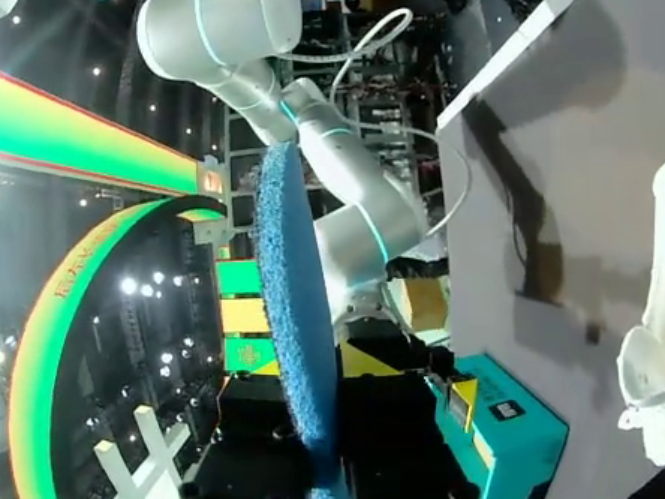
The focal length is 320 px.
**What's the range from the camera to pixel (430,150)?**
~96.6 inches

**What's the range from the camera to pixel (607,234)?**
~11.3 inches

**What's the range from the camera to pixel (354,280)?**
~16.8 inches

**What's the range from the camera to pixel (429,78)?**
~101.9 inches

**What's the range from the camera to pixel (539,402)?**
~16.9 inches

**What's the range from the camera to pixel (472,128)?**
~26.1 inches

